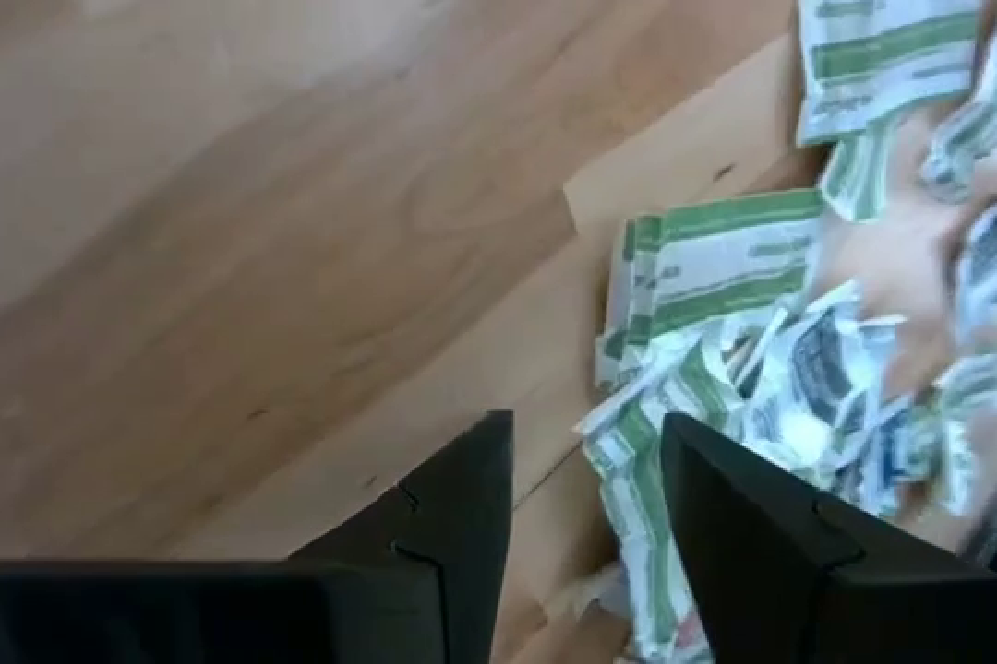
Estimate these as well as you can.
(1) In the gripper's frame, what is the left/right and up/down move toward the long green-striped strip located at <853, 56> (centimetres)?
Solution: right: 6 centimetres, up: 7 centimetres
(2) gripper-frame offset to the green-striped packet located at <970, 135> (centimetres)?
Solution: right: 13 centimetres, up: 5 centimetres, forward: 10 centimetres
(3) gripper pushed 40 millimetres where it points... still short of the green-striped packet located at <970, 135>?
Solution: yes
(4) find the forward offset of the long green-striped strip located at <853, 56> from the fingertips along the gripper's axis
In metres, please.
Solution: 0.05 metres
